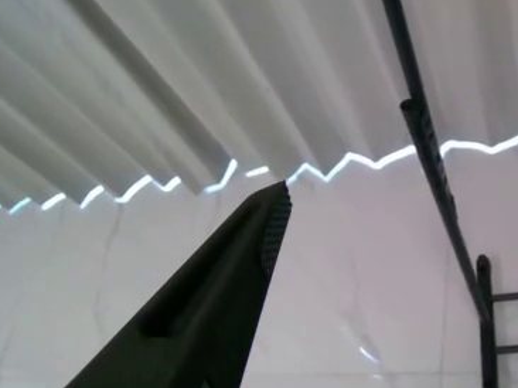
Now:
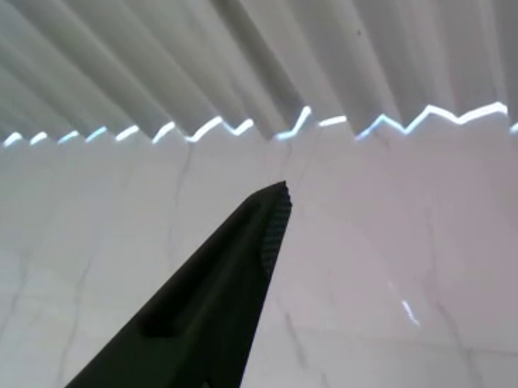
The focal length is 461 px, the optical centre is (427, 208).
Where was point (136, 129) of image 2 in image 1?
[63, 196]
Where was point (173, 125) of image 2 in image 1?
[101, 188]
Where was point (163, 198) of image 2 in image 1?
[91, 262]
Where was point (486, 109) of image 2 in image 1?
[400, 153]
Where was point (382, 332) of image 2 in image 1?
[310, 368]
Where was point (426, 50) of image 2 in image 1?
[335, 98]
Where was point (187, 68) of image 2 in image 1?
[110, 132]
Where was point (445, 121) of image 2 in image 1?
[364, 166]
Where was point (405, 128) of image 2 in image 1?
[325, 175]
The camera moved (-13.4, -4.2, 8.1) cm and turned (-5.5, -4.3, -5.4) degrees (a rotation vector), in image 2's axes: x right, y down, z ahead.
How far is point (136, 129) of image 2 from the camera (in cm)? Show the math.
Match in image 1: (63, 196)
Lens distortion: too large to triangulate
Estimated depth ~ 183.6 cm
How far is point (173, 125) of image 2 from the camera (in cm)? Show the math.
Match in image 1: (101, 188)
Lens distortion: too large to triangulate
Estimated depth ~ 179.2 cm
